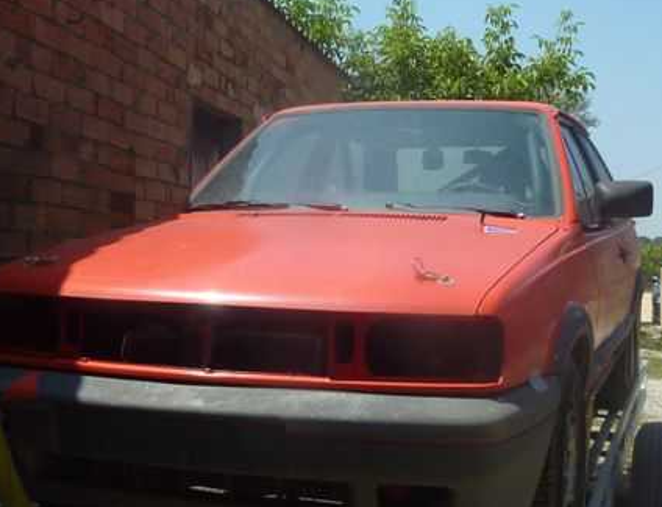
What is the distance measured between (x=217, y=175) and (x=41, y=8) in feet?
5.64

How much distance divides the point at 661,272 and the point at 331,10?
6.99 metres

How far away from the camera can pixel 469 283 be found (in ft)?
6.80

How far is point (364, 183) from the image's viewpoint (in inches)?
127

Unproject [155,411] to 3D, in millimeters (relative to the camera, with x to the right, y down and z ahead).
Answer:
(-400, 359, 2022)

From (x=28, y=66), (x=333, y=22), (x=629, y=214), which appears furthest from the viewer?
(x=333, y=22)

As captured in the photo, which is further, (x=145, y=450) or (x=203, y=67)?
(x=203, y=67)

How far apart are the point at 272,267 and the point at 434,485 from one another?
67 centimetres

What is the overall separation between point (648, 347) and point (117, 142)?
30.8ft

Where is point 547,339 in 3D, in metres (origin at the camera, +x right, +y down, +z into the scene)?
(0.55, 0.22, 2.25)

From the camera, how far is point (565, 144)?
11.1 ft

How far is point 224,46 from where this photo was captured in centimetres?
708

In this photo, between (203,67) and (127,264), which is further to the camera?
(203,67)

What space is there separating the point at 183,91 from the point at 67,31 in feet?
5.00

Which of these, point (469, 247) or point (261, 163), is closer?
point (469, 247)

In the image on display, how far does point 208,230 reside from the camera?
2782mm

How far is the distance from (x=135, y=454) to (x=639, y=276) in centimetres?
356

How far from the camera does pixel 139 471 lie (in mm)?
2138

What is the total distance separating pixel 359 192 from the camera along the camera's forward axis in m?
3.16

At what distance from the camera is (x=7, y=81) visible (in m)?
4.28

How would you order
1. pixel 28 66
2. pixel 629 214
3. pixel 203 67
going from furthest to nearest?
pixel 203 67
pixel 28 66
pixel 629 214

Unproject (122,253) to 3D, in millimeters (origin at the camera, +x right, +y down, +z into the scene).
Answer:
(-592, 0, 2535)

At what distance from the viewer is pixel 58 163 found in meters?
4.70
